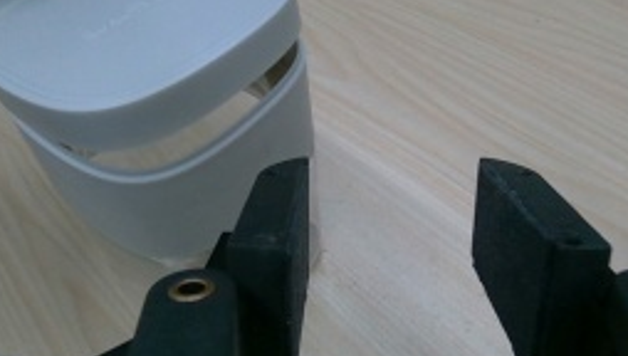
So how far away from us is pixel [241, 149] in this picture?
Answer:
about 5.4 inches
So how far away from us is pixel [569, 45] in this picture?
Answer:
about 12.1 inches
So how far away from us is pixel [3, 147] in this picture?
Answer:
about 11.0 inches
So how far away from us is pixel [16, 53] in this picture?
Answer:
about 5.4 inches
So how far away from us is pixel [260, 243] in this picture?
Answer:
about 2.8 inches
So how far away from us is pixel [446, 107] in this picture?
Answer:
about 11.0 inches
